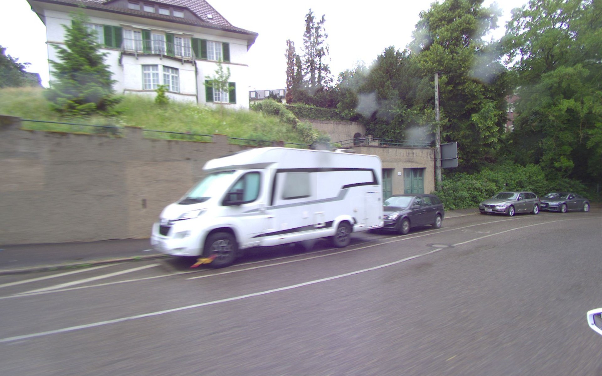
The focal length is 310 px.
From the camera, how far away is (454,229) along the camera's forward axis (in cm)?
1210

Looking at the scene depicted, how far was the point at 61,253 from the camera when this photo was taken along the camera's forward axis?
305 inches

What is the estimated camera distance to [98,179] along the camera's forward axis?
9357 mm

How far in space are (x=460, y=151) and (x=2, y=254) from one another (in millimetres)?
27476

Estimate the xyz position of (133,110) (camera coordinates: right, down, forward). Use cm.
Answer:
(-831, -377, 1509)

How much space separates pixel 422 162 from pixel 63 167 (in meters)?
19.6

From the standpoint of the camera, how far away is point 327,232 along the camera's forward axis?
8.50 metres

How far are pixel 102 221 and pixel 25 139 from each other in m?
2.91

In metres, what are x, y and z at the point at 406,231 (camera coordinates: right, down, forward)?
(3.95, 1.51, 11.82)

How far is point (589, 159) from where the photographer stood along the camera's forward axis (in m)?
25.7

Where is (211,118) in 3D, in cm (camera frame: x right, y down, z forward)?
(-491, -368, 1644)

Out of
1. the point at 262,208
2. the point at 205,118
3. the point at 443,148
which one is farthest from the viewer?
the point at 443,148

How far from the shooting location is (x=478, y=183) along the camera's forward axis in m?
23.1

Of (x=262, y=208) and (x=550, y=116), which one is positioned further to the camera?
(x=550, y=116)

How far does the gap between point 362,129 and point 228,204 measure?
75.5 feet

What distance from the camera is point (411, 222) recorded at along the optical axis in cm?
1211

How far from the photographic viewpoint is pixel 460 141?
25.7 meters

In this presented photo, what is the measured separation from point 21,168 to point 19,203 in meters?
0.92

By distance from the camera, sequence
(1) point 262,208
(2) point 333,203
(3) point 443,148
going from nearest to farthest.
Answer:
1. (1) point 262,208
2. (2) point 333,203
3. (3) point 443,148

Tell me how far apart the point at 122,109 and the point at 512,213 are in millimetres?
21410

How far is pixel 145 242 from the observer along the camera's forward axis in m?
9.20

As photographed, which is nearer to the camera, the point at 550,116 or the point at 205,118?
the point at 205,118

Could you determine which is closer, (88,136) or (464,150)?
(88,136)
